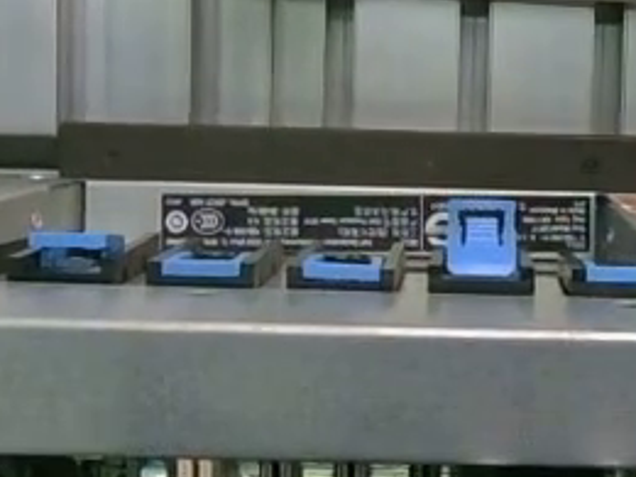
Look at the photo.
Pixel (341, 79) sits 29 cm from the camera.
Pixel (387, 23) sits 28 cm from the camera.
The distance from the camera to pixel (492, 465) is 12 cm.
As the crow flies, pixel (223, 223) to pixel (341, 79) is 5 cm.
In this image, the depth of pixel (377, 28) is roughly 28 cm.
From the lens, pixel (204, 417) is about 12 cm away.
